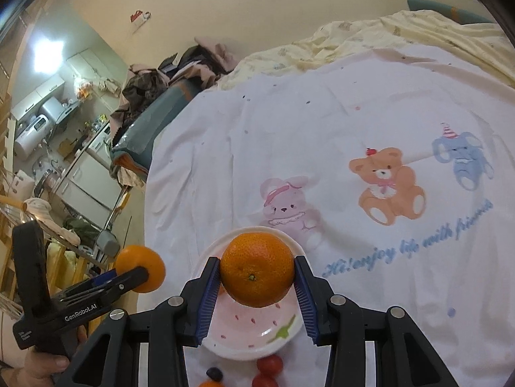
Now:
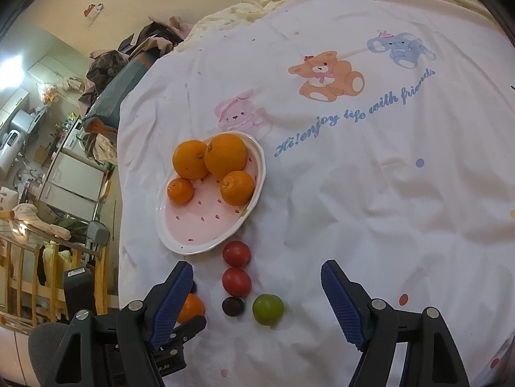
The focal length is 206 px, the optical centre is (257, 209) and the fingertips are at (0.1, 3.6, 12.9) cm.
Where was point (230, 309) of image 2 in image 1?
out of view
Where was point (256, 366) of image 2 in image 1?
out of view
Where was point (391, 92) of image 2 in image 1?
[448, 224]
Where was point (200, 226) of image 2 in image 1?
[234, 324]
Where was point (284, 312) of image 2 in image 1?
out of view
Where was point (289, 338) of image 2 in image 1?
out of view
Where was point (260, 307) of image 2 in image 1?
out of view
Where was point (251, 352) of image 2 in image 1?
out of view
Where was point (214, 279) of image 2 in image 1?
[242, 375]
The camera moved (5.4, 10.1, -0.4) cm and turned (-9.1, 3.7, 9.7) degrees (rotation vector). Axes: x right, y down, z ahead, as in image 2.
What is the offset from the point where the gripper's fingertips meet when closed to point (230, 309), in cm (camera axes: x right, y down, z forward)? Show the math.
Same point in image 1: out of view, so can't triangulate
Estimated depth: about 20.9 cm
Right of the camera: about -3.0 cm
Down from the camera: about 11.0 cm
Offset = (right, down, depth) - fingertips = (-3.0, 11.0, 20.9) - (0.1, 3.6, 12.9) = (-3.1, 7.4, 8.0) cm
If I closed now, would that point be between the fingertips? no
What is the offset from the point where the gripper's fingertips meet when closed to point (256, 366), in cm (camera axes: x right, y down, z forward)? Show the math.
Same point in image 1: out of view, so can't triangulate
Estimated depth: about 16.5 cm
Right of the camera: about -0.1 cm
Down from the camera: about 16.0 cm
Offset = (right, down, depth) - fingertips = (-0.1, 16.0, 16.5) - (0.1, 3.6, 12.9) = (-0.2, 12.4, 3.6) cm
If I closed now, would that point be between the fingertips? no
